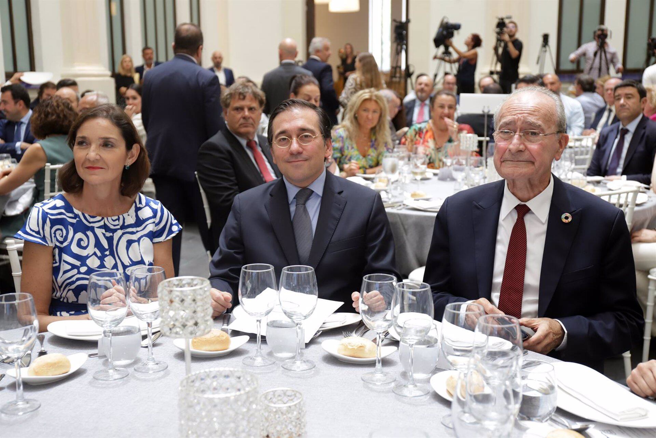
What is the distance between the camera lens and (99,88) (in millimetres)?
8688

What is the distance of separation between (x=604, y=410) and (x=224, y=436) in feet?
2.28

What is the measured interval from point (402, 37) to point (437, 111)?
7785 millimetres

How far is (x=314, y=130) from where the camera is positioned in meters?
2.24

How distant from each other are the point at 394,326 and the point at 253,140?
109 inches

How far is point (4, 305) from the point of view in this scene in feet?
4.02

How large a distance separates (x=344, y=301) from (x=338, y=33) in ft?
66.1

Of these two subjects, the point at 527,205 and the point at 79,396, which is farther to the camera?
the point at 527,205

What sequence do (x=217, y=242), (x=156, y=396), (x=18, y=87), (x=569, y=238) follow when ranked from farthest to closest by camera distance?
(x=18, y=87) > (x=217, y=242) > (x=569, y=238) > (x=156, y=396)

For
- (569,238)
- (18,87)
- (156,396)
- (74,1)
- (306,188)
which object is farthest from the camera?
(74,1)

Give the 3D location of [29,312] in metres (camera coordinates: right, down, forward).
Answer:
(-0.57, 0.18, 1.25)

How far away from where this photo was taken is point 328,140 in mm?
2336

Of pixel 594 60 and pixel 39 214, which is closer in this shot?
pixel 39 214

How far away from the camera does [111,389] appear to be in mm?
1301

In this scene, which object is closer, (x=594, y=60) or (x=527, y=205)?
(x=527, y=205)

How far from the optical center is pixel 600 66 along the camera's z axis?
37.3 ft

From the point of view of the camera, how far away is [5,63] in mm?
7812

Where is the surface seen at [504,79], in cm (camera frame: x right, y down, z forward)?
(279, -220, 1032)

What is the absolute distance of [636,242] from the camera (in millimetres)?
3551

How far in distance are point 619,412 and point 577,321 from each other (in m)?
0.63

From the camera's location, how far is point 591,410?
1180mm

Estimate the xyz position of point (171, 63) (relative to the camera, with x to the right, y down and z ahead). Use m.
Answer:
(-1.22, -1.21, 5.09)

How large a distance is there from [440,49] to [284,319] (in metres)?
12.0
